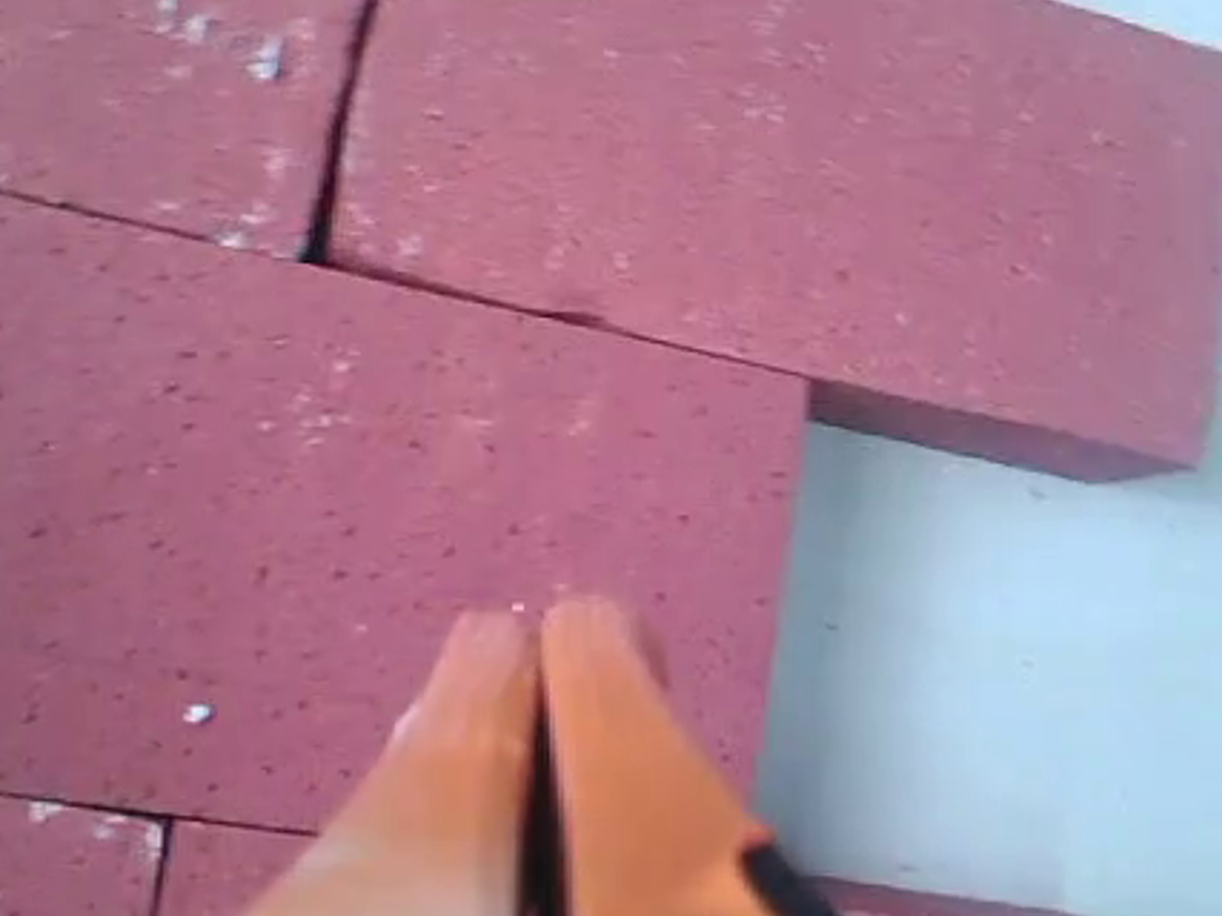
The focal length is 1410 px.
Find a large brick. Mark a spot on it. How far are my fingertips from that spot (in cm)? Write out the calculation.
Where the fingertips would meet: at (548, 714), depth ≈ 12.0 cm
Large brick: at (32, 479), depth ≈ 29.7 cm
Forward = object depth - fingertip depth = 29.7 - 12.0 = 17.7 cm
Right of the fingertips ≈ -10.9 cm
Down from the fingertips ≈ -0.3 cm
Total distance = √(forward² + right² + down²) = √(17.7² + (-10.9)² + (-0.3)²) = 20.8 cm
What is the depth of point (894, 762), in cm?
38.6
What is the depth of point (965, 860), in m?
0.385
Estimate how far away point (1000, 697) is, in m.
0.397
